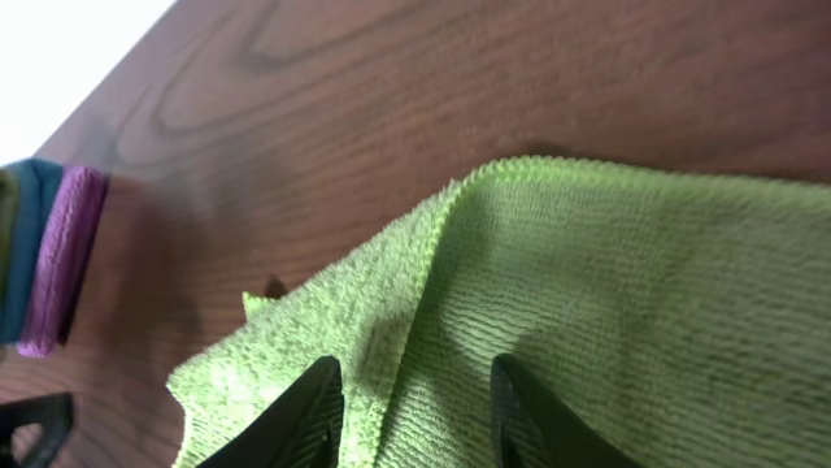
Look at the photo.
- How far forward, along the gripper's axis, is the cloth at (75, 208) from the tips of the jaws? (in cm) No need to be exact. Answer in a sentence.
- For the fingertips to be even with the cloth at (75, 208), the arm must advance 22 cm.
